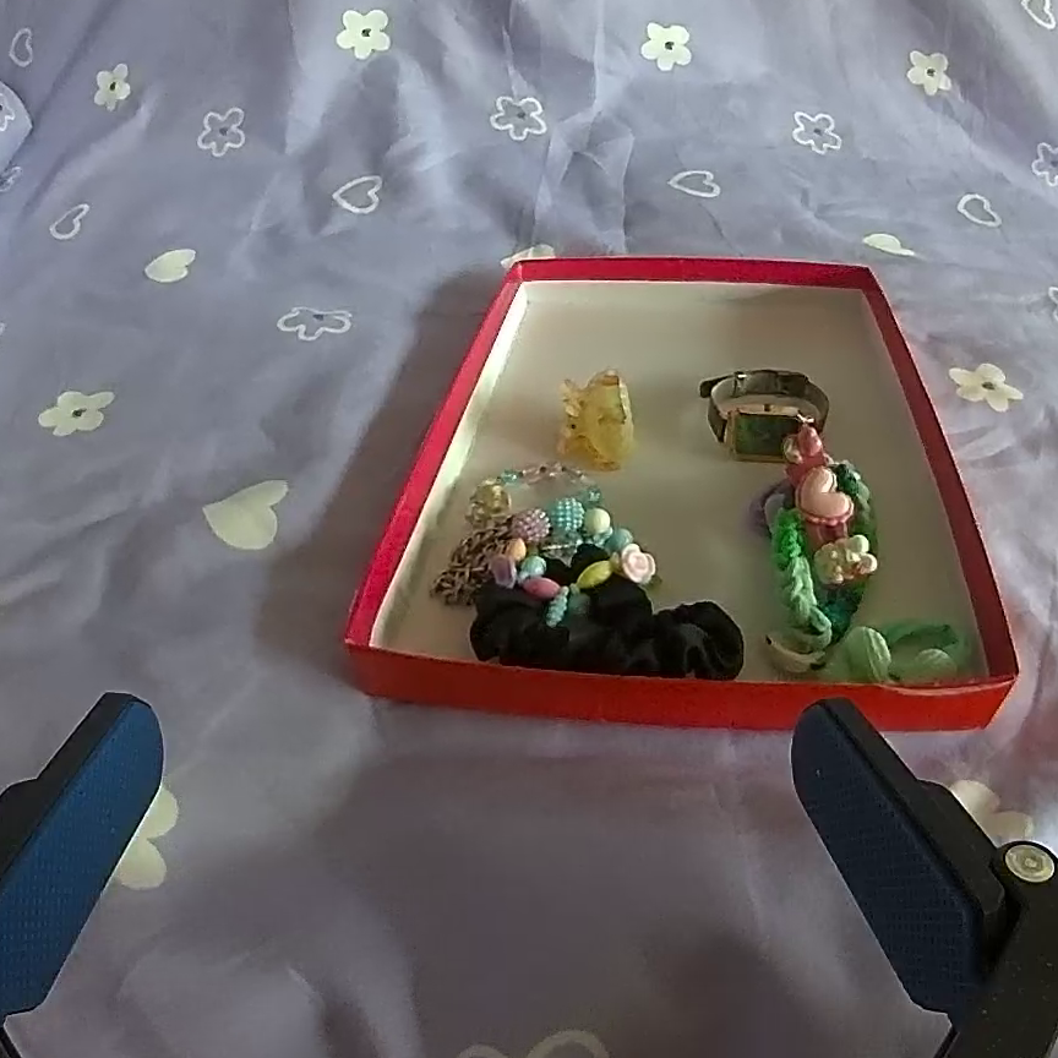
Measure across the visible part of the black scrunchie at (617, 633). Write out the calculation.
Actual span ≈ 8.5 cm
Edges: (475, 617), (739, 630)
Span in pixels = sqrt((739 - 475)^2 + (630 - 617)^2) = 264 px
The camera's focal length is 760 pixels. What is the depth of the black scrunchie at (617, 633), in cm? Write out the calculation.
Distance from the camera = focal length * actual span / span in pixels = 760 * 8.5 / 264 = 24.5 cm
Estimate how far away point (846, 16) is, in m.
0.502
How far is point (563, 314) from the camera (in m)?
0.425
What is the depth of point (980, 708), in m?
0.184
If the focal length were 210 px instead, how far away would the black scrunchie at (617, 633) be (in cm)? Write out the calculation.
Distance from the camera = focal length * actual span / span in pixels = 210 * 8.5 / 264 = 6.8 cm
